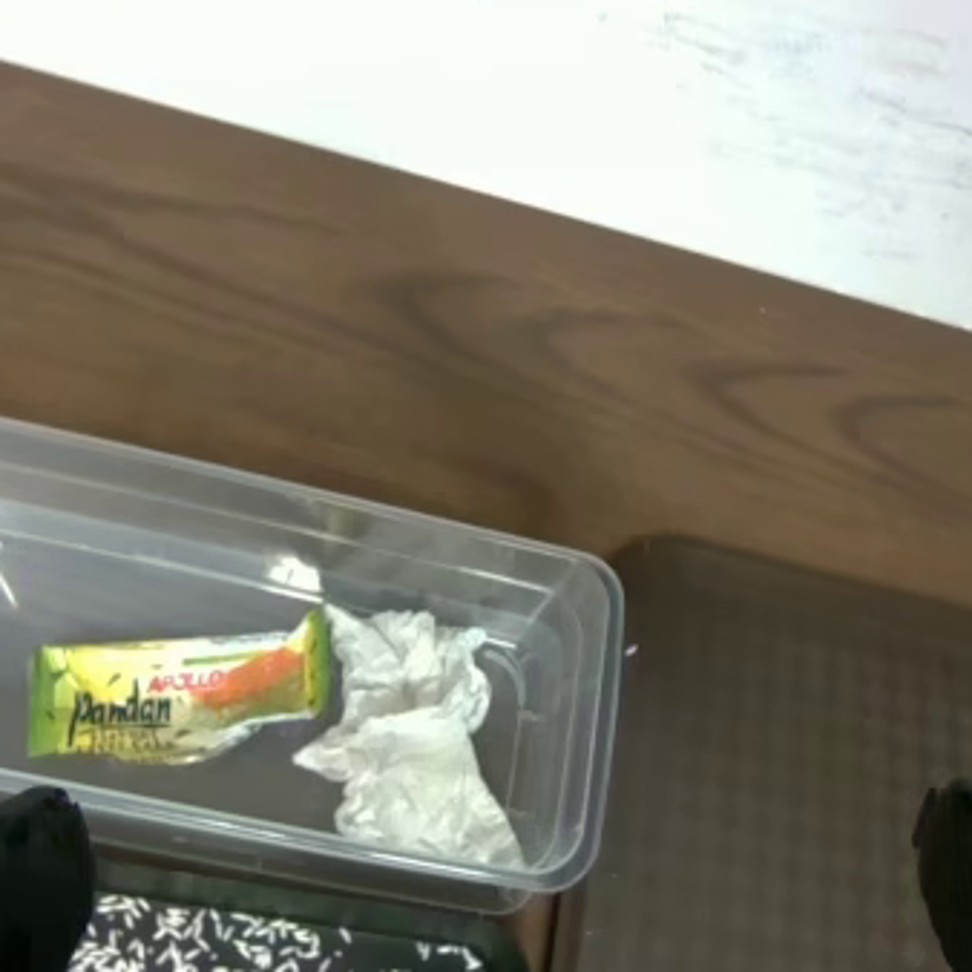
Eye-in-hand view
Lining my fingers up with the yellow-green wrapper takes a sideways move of 15.7 cm to the left.
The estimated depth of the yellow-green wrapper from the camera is 41.2 cm.
